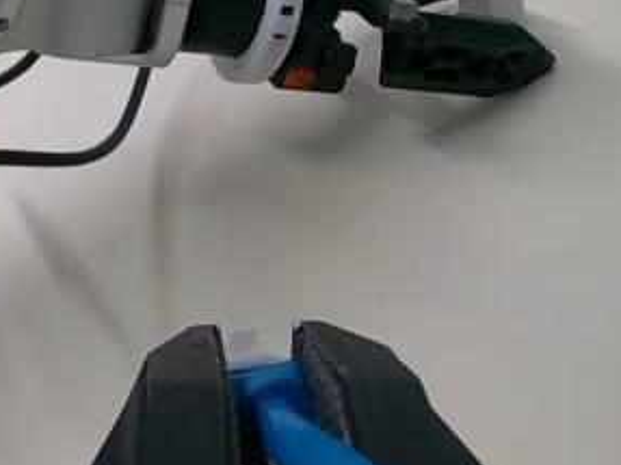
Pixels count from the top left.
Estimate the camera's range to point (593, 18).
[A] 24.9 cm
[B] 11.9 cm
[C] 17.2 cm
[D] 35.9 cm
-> D
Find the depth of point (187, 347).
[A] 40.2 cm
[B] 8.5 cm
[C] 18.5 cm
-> B
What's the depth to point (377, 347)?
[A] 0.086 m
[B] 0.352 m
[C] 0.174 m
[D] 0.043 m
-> A
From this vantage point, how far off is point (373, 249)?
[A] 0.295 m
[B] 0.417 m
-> A
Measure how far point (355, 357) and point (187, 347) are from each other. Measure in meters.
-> 0.017 m.
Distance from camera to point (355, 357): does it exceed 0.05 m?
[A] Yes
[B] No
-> A
